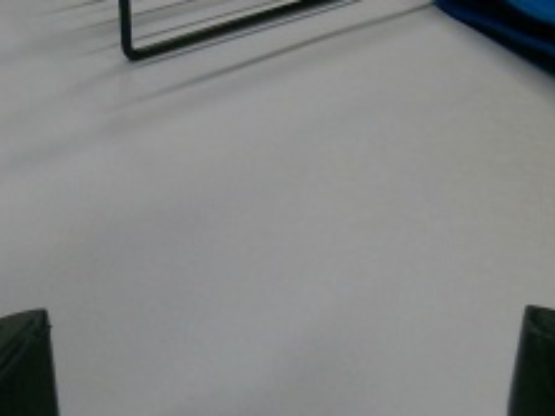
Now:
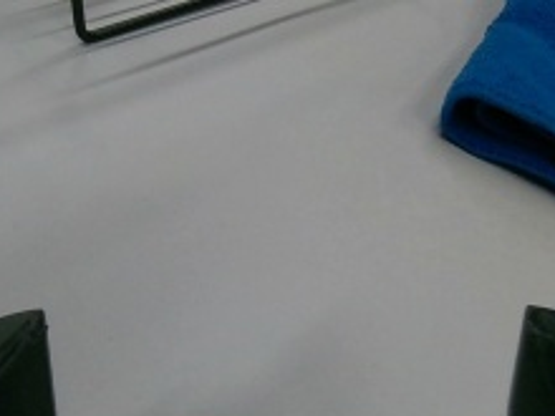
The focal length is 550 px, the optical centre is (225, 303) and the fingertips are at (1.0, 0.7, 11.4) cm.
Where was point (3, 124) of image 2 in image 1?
[52, 138]
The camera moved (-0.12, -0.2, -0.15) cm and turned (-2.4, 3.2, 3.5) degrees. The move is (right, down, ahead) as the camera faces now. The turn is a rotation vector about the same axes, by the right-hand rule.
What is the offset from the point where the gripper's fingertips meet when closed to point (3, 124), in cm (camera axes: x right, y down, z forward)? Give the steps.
In image 1: (52, 138)
Lens distortion: small
Without the rotation = (52, 138) rotated by (2.4, -3.2, -3.5) degrees = (4, 121)
Parallax in y = 121 - 124 = -3 px, too small to triangulate
Estimated depth ≈ 18.9 cm
Right of the camera = (x - centre x) * depth / focal length = (3 - 225) * 18.9 / 550 = -7.6 cm
Down from the camera = (y - centre y) * depth / focal length = (124 - 303) * 18.9 / 550 = -6.2 cm
Offset = (right, down, depth) - fingertips = (-7.6, -6.2, 18.9) - (1.0, 0.7, 11.4) = (-8.6, -6.9, 7.5) cm
Would the fingertips close on that exact spot? no
